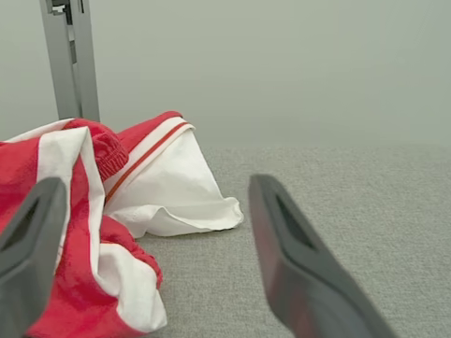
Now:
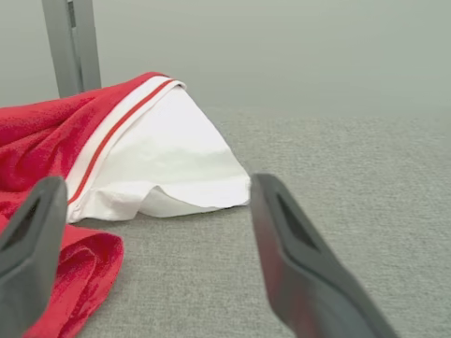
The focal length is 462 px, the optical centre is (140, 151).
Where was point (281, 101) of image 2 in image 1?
[263, 137]
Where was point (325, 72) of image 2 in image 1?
[302, 111]
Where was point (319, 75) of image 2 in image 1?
[297, 114]
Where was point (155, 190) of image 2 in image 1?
[161, 211]
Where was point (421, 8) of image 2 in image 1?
[384, 56]
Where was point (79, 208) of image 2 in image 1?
[98, 229]
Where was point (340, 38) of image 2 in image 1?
[314, 81]
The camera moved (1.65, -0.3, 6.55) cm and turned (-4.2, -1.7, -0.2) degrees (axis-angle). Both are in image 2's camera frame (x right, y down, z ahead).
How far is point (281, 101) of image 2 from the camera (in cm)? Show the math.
In image 1: (263, 137)
Lens distortion: small
Corrected for the turn = (263, 137) rotated by (4.2, 1.7, 0.2) degrees = (279, 103)
Shift in x = 279 - 281 = -2 px, too small to triangulate
Estimated depth ~ 74.3 cm
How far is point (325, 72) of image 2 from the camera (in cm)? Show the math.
In image 1: (302, 111)
Lens distortion: small
Corrected for the turn = (302, 111) rotated by (4.2, 1.7, 0.2) degrees = (319, 77)
Shift in x = 319 - 325 = -6 px, too small to triangulate
Estimated depth ~ 71.0 cm
